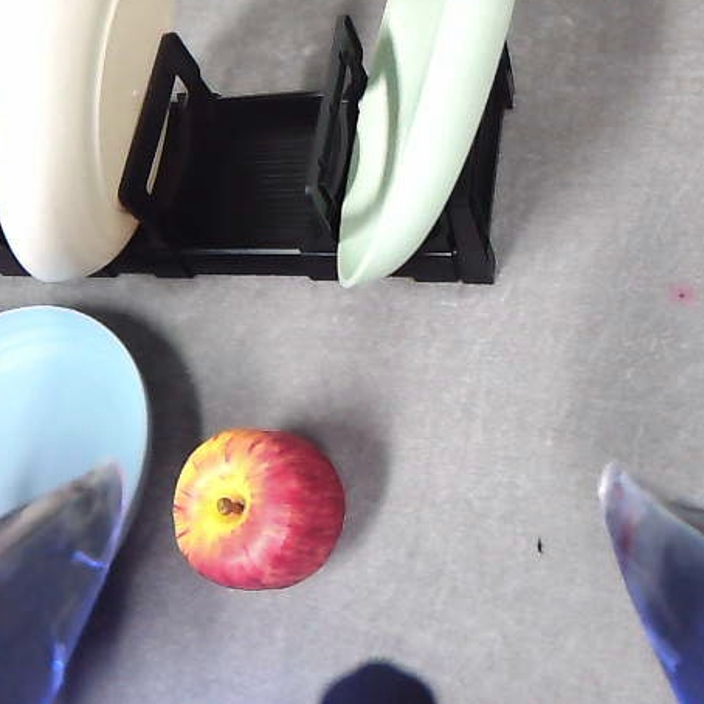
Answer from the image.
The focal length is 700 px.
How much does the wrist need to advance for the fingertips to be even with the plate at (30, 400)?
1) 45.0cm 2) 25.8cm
2
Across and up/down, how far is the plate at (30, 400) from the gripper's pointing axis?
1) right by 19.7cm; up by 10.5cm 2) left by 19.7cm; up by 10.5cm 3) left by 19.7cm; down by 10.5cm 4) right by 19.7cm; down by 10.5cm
3
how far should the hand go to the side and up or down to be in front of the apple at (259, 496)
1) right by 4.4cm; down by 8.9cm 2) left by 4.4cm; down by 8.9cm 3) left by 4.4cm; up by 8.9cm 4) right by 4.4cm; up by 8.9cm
2
